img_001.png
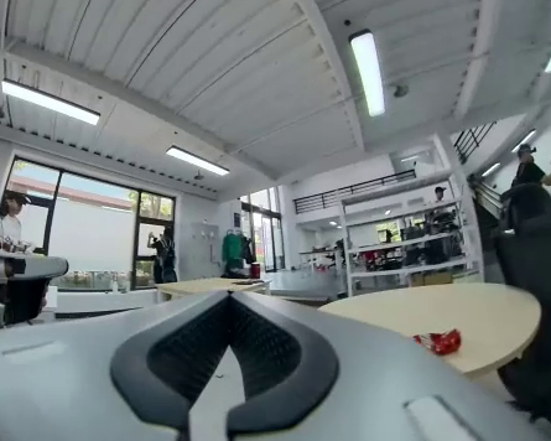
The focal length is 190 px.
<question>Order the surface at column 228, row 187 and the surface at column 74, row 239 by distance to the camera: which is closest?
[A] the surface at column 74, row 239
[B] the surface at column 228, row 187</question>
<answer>[A]</answer>
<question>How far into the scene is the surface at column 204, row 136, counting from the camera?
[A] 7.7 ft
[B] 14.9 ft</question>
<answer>[A]</answer>
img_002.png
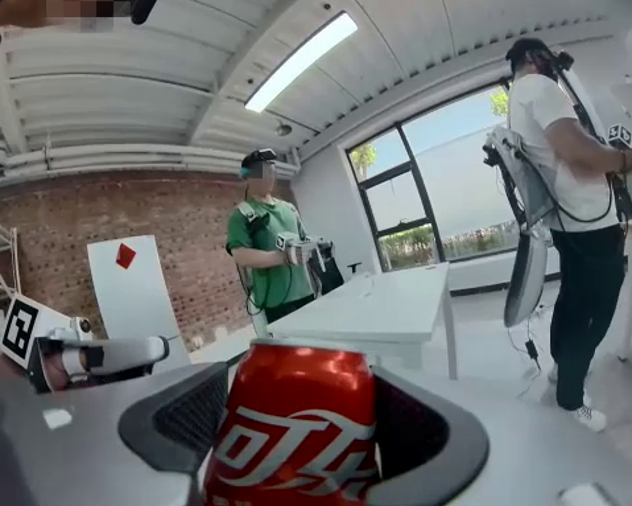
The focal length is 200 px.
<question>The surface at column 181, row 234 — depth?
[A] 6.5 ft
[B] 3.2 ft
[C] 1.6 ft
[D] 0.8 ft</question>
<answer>[A]</answer>
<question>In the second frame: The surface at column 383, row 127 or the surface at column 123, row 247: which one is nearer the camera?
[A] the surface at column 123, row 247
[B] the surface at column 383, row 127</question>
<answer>[A]</answer>
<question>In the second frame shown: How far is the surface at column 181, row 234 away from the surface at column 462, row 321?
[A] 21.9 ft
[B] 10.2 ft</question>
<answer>[B]</answer>
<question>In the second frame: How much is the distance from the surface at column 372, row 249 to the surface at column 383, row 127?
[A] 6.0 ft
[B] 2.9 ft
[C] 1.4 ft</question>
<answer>[A]</answer>
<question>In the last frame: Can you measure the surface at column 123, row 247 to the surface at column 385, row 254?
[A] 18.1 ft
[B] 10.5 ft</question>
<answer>[B]</answer>
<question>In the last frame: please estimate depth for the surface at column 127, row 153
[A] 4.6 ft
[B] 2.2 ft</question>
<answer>[A]</answer>
